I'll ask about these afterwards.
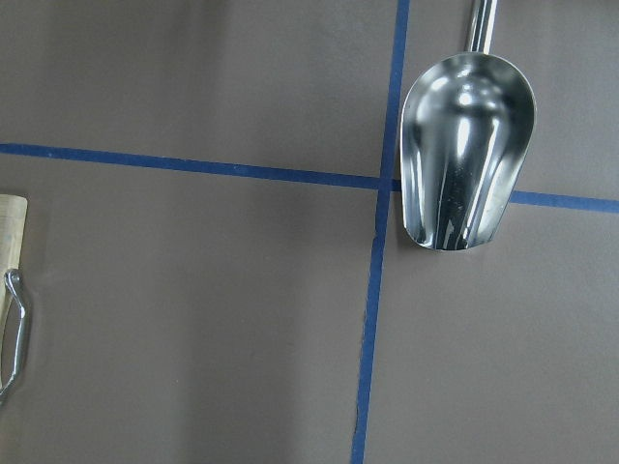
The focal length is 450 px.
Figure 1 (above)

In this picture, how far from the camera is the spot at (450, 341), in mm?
361 millimeters.
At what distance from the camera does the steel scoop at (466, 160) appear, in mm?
340 millimeters.
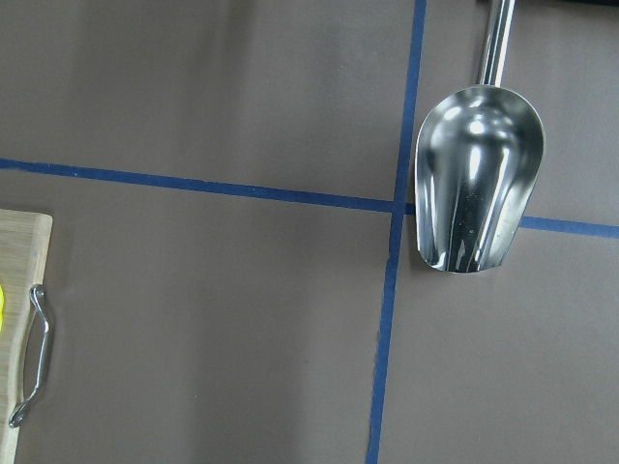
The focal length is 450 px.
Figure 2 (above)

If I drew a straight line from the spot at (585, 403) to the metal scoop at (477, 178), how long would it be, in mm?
206 millimeters.
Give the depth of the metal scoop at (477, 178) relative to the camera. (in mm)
355 millimeters.
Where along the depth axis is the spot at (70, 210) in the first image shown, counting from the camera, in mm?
384 millimeters.
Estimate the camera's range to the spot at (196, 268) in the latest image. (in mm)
390 millimeters.
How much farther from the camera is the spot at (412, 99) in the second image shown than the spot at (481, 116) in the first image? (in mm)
60 millimeters.
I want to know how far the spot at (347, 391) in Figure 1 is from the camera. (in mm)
362 millimeters.
